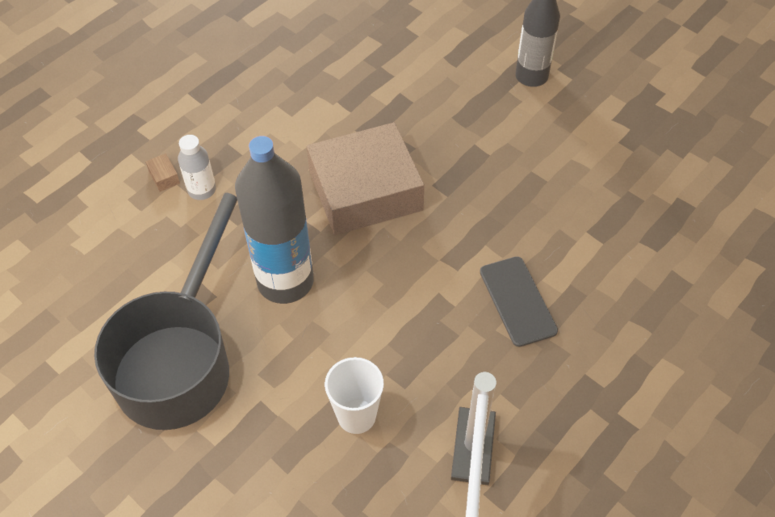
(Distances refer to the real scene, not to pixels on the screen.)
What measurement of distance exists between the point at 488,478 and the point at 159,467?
444mm

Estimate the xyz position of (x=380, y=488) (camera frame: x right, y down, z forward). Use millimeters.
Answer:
(-9, 306, 1225)

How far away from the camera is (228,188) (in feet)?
4.96

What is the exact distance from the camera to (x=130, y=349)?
1.34 m

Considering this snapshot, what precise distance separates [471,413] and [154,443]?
0.45 m

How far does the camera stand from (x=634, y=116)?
5.237 ft

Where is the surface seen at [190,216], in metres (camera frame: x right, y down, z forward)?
(-0.317, -0.068, 1.481)

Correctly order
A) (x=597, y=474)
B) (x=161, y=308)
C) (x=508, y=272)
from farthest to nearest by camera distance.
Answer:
(x=508, y=272) → (x=161, y=308) → (x=597, y=474)

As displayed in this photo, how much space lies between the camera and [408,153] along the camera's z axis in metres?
1.47

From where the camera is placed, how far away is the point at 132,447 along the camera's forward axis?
1.26 metres

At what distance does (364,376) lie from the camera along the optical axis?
124.5 cm

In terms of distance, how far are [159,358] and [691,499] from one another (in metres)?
0.76

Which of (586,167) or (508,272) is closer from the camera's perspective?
(508,272)

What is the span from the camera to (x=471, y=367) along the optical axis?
4.346 ft

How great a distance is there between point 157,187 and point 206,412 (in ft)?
1.37

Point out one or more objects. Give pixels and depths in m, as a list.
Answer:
- pot [168, 347]: 1.342 m
- box [365, 178]: 1.437 m

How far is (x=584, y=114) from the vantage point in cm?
160.0
